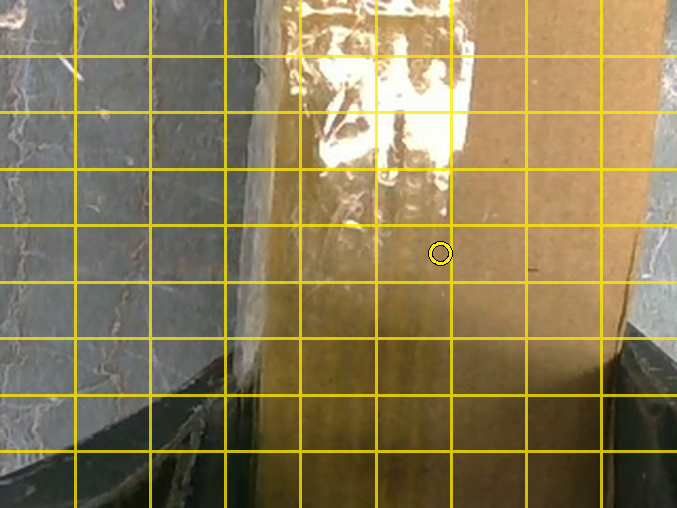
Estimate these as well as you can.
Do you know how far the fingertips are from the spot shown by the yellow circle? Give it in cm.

Approx. 4.2 centimetres

